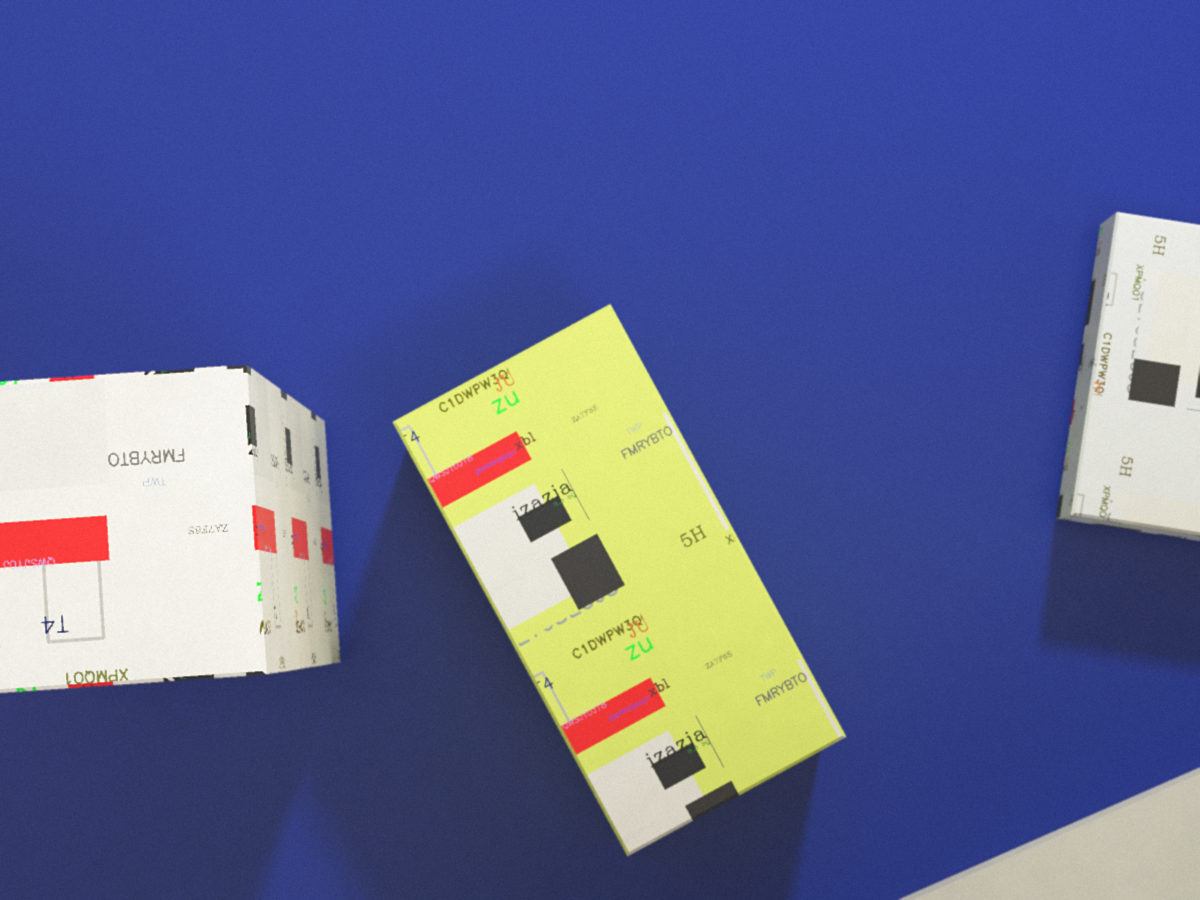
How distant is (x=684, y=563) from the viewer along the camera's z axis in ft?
2.732

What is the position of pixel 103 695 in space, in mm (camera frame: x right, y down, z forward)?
(-136, 67, 908)

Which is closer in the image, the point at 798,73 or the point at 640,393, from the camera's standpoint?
the point at 640,393

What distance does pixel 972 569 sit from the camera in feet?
2.985

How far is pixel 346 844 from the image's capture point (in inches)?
35.67

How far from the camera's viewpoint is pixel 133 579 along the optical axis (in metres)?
0.707

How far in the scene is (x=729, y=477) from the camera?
0.911 m

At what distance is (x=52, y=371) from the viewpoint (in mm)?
913

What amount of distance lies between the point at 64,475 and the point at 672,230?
0.836 feet

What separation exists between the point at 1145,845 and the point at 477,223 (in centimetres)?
24.8

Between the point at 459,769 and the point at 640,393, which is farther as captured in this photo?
the point at 459,769

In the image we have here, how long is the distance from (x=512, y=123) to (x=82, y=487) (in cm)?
24.6

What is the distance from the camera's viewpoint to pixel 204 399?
709mm

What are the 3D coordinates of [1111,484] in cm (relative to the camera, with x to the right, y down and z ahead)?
(13.6, 0.9, 88.1)

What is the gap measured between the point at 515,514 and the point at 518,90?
14.2 cm

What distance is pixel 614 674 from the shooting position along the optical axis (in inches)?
32.73

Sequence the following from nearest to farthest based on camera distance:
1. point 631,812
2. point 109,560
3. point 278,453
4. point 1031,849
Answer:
point 109,560
point 278,453
point 631,812
point 1031,849
